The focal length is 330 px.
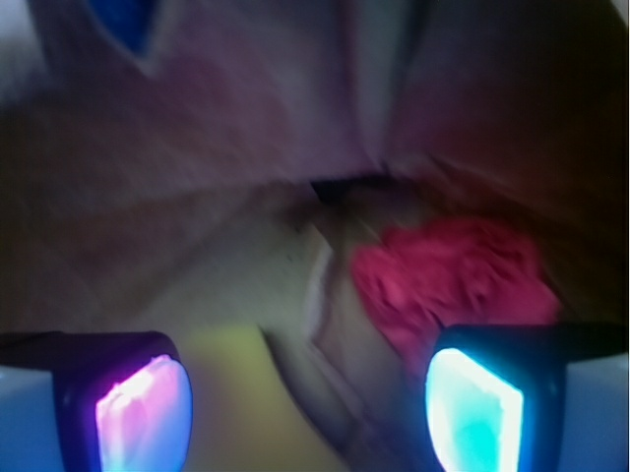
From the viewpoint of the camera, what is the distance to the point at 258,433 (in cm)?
9.3

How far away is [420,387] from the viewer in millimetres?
98

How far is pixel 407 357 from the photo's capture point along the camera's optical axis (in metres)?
0.10

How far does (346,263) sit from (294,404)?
47mm

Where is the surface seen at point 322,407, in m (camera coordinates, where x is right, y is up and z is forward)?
(0.007, -0.050, 0.096)

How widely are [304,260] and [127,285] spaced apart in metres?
0.06

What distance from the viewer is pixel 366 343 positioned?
4.04 inches

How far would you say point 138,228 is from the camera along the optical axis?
0.10m

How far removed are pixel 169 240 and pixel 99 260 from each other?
21 mm

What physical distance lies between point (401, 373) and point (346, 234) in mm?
48

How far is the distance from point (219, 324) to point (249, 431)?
33mm

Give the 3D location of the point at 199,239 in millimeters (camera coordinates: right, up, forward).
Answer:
(-34, 0, 110)

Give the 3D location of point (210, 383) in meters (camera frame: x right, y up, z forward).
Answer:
(-0.027, -0.044, 0.098)

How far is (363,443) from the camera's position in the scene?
93 mm

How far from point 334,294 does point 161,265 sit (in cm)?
5.7

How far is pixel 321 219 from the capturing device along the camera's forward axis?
11.7cm

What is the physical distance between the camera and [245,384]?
0.10 meters

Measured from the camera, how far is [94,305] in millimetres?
97
